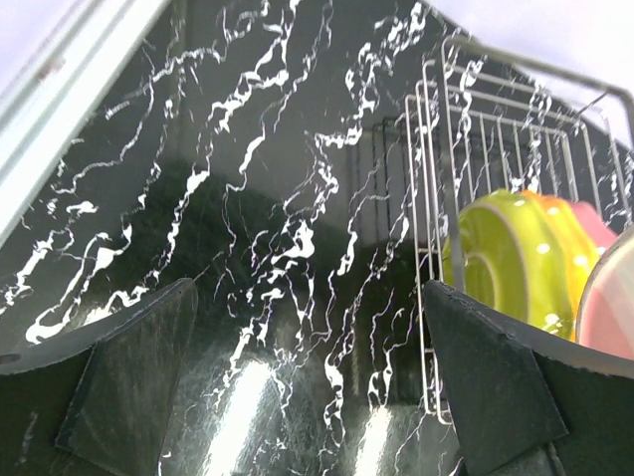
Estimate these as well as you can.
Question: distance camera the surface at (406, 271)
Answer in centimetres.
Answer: about 45.0 cm

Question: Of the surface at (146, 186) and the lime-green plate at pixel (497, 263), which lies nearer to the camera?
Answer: the lime-green plate at pixel (497, 263)

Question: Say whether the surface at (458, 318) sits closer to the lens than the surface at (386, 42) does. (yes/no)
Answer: yes

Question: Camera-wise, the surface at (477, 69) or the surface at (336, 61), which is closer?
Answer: the surface at (336, 61)

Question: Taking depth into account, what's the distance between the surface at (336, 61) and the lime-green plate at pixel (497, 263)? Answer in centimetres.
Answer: about 31.3 cm

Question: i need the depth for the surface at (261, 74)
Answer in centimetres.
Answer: about 43.6 cm

